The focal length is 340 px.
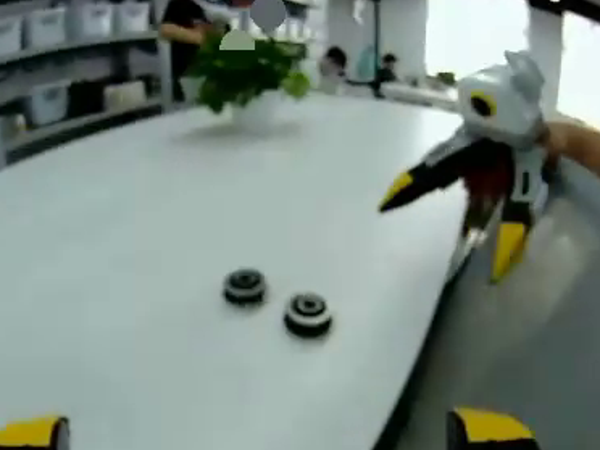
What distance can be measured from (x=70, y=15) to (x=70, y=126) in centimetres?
78.7

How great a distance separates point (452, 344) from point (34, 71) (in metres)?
2.866

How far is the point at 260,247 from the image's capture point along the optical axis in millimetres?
404

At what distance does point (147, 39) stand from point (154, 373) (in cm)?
299.5

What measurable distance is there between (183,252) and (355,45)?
5314 millimetres

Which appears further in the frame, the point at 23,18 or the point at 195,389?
the point at 23,18

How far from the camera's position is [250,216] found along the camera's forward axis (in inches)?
18.69

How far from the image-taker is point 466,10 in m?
3.908

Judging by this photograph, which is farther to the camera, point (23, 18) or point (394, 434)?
point (23, 18)

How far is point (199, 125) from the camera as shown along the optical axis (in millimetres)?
1079

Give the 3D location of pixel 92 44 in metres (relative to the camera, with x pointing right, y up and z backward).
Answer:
(-1.280, 1.231, -1.713)

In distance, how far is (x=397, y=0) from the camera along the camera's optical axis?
14.437ft

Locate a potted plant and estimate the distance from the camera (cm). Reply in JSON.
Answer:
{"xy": [242, 68], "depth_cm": 81.6}

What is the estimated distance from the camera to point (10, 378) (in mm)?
193

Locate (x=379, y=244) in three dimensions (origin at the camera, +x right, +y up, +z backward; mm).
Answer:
(101, -23, -426)

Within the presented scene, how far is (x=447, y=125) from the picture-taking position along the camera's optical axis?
1.335 m

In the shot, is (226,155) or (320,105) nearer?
(226,155)

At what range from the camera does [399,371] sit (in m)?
0.250
